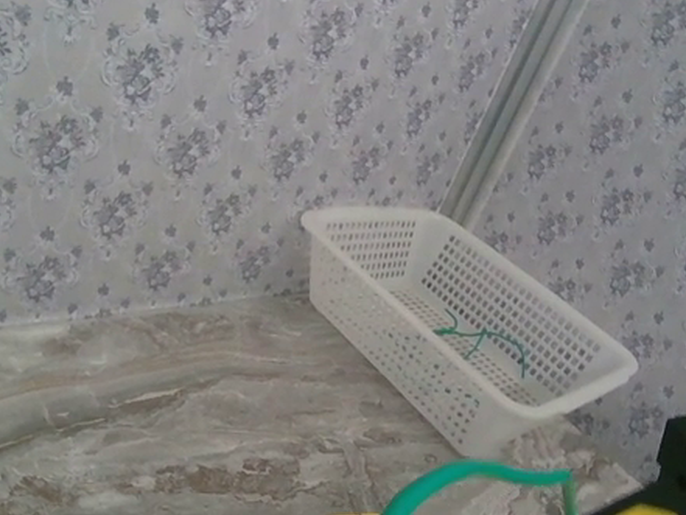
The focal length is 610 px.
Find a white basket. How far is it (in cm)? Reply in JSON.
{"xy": [395, 271], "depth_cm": 84.1}
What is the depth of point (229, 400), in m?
0.553
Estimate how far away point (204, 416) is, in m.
0.527
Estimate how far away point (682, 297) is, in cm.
68.8
